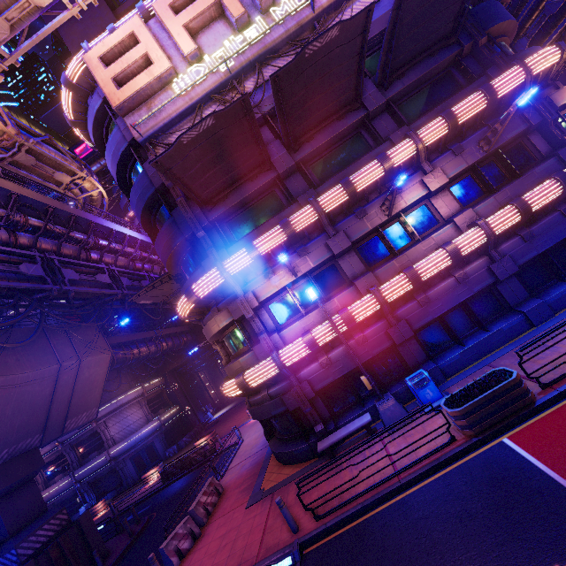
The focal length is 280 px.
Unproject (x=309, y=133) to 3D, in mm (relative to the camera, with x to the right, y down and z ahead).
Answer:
(1258, -6948, 13195)

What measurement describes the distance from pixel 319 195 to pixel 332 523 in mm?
12072

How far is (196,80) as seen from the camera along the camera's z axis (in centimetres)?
1269

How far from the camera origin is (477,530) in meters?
5.84

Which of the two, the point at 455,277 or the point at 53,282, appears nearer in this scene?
the point at 455,277

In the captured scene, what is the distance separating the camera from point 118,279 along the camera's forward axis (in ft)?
70.3

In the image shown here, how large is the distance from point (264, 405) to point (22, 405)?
13.5 metres

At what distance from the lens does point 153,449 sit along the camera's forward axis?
3366cm

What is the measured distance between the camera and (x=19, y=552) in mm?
13578

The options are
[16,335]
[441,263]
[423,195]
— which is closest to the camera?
[441,263]

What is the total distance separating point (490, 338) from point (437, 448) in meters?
5.94

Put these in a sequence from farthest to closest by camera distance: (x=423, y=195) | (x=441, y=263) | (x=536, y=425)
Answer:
1. (x=423, y=195)
2. (x=441, y=263)
3. (x=536, y=425)

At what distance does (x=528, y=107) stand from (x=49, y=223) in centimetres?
2583

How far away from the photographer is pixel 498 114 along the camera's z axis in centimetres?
1256

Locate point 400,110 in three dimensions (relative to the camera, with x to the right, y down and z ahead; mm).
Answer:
(5684, -8343, 13727)

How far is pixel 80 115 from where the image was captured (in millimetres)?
16484

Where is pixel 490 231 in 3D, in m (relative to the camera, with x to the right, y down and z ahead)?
(8.26, -2.06, 11.27)

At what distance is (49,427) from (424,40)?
28.6m

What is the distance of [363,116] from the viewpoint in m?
13.3

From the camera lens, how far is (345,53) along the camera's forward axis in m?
10.4

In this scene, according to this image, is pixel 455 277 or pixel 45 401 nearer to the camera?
pixel 455 277

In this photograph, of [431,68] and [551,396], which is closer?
[551,396]

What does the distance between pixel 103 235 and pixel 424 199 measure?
854 inches
